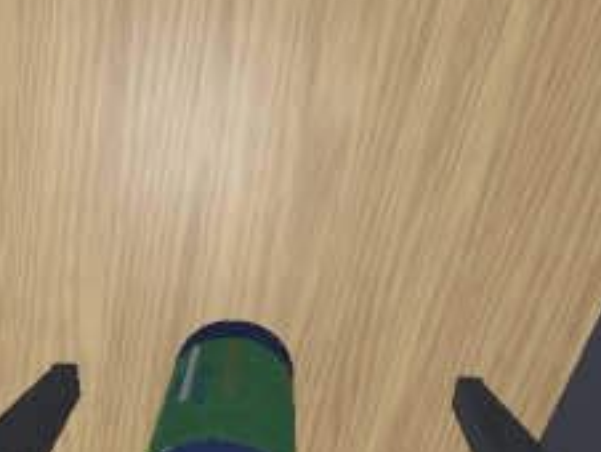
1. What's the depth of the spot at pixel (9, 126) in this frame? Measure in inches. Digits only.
8.5
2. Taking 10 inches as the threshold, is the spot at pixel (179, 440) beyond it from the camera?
no
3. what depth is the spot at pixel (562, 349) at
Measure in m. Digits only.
0.248
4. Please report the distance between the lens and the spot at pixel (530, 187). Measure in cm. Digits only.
22.8
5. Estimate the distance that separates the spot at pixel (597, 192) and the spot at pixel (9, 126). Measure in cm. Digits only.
20.9
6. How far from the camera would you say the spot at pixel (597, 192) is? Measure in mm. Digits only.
229
